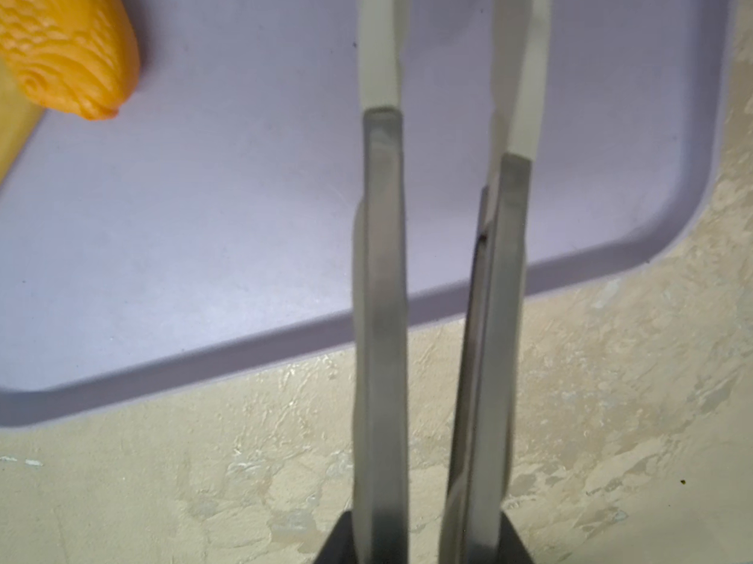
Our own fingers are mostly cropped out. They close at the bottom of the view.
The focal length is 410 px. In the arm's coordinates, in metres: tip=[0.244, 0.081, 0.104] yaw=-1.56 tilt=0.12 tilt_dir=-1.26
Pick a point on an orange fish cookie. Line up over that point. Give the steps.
Orange fish cookie: pixel (46, 12)
Where the gripper would land: (402, 336)
Offset right in the picture ≈ -0.094 m
Offset up in the picture ≈ 0.107 m
Picture right, in the arm's axes = (cos(yaw), sin(yaw)) = (cos(-1.56), sin(-1.56)) = (0.011, -1.000)
Picture up, in the arm's axes = (-sin(yaw), cos(yaw)) = (1.000, 0.011)
Move = offset right × picture right + offset up × picture up = -0.094 × (0.011, -1.000) + 0.107 × (1.000, 0.011) = (0.106, 0.095) m
Target = tip + move = (0.244, 0.081) + (0.106, 0.095) = (0.350, 0.176) m
Length of the move = √(0.106² + 0.095²) = 0.142 m
Lined up to begin with (within 0.02 m)? 0.142 ≥ 0.02, so no
